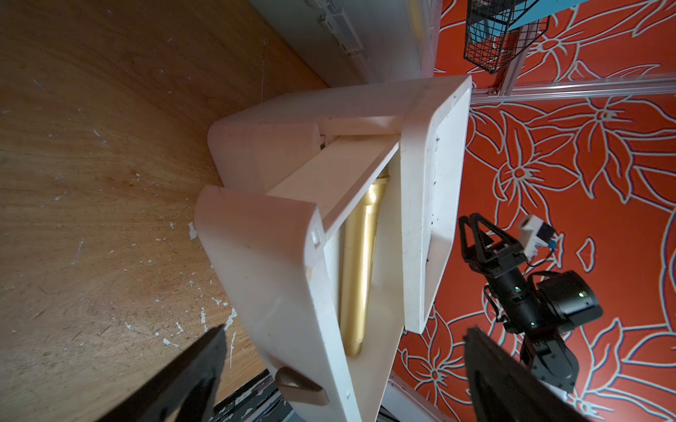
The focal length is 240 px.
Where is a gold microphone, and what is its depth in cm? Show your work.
Position in the image: (362, 218)
Opposite edges: (343, 257), (372, 261)
Apparent size = sqrt((372 - 343)^2 + (261 - 257)^2) = 29 px
Physical size ≈ 3.2 cm
Depth = focal length * physical size / apparent size = 240 * 3.2 / 29 = 26.5 cm
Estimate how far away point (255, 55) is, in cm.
33.4
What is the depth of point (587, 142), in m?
0.668
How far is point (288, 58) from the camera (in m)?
0.395
